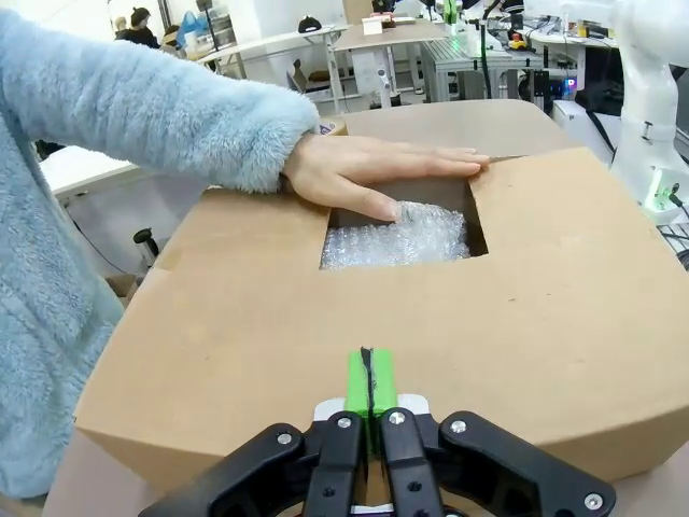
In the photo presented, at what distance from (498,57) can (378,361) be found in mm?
2058

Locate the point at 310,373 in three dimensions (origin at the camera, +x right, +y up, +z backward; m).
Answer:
(-0.014, -0.047, -0.164)

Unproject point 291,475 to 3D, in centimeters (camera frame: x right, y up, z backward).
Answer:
(-1.4, -5.7, -9.5)

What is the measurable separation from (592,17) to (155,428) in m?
2.39

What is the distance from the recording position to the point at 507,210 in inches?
9.88

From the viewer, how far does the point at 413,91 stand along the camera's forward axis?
11.981 feet

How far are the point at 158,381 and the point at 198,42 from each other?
4.81 meters

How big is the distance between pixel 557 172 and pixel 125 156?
0.39 metres

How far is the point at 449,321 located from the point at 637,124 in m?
0.63

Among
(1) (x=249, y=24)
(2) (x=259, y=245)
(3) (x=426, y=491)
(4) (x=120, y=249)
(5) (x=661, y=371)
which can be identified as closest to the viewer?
(3) (x=426, y=491)

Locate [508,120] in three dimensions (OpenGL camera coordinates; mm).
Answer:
(289, 251, -609)

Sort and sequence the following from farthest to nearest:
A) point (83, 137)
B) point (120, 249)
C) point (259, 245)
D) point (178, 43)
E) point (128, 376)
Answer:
1. point (178, 43)
2. point (120, 249)
3. point (83, 137)
4. point (259, 245)
5. point (128, 376)

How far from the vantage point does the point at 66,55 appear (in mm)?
270

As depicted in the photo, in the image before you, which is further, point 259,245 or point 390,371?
point 259,245

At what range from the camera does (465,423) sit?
0.10 meters

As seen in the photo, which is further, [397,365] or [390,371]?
[397,365]

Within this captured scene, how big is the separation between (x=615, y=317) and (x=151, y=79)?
0.38 meters

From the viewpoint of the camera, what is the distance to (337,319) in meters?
0.19

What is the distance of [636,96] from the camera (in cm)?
48.7

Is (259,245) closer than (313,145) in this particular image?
Yes

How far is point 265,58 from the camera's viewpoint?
344.1cm

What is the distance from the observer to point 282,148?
0.30 m

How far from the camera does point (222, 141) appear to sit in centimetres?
30.4
